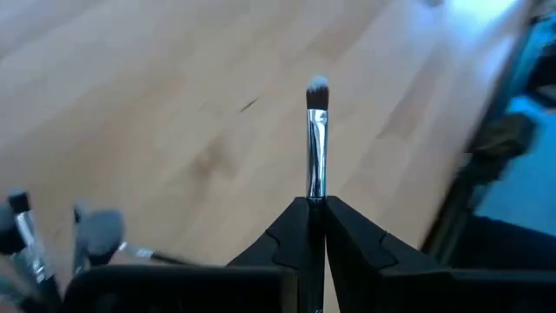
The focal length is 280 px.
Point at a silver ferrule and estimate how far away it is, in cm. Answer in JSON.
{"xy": [317, 116], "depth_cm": 10.5}
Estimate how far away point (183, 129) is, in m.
0.291
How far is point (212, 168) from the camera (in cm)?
27.7
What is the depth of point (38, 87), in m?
0.287
